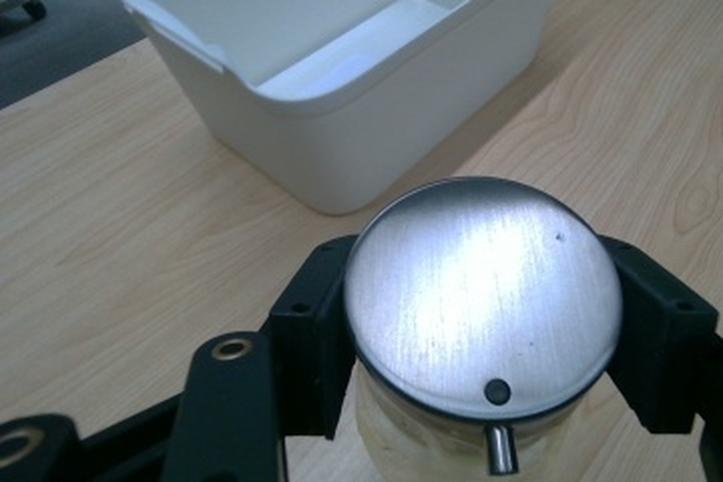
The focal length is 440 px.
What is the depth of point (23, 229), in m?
0.28
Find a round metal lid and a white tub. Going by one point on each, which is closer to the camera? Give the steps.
Round metal lid: at (483, 288), depth ≈ 7.6 cm
White tub: at (330, 105), depth ≈ 20.4 cm
Depths: 7.6 < 20.4
Closer to the camera: round metal lid
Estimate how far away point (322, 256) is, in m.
0.09
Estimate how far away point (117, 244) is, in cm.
27.0
